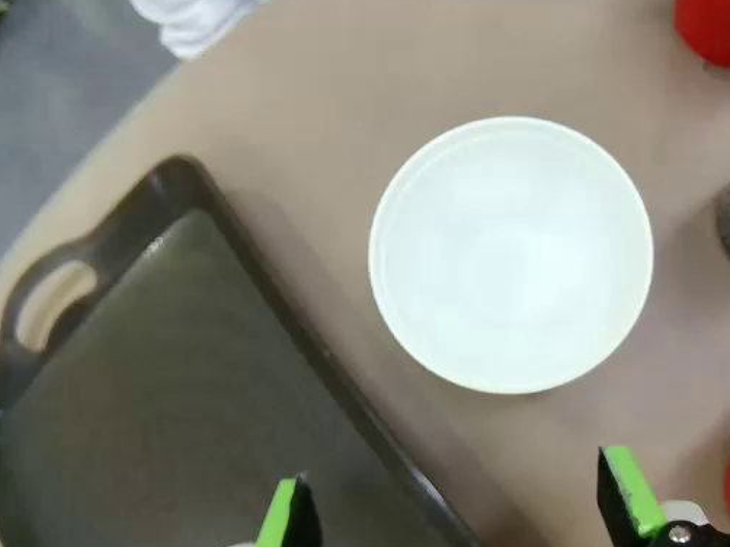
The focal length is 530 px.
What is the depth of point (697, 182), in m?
0.24
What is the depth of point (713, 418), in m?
0.22
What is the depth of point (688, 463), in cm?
21.4
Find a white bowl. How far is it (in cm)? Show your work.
Location: (511, 234)
Edges: (370, 255), (652, 255)
Size in the image = 652 − 370 = 282 px
Physical size ≈ 10.9 cm
Depth = focal length × physical size / size in the image = 530 × 10.9 / 282 = 20.5 cm
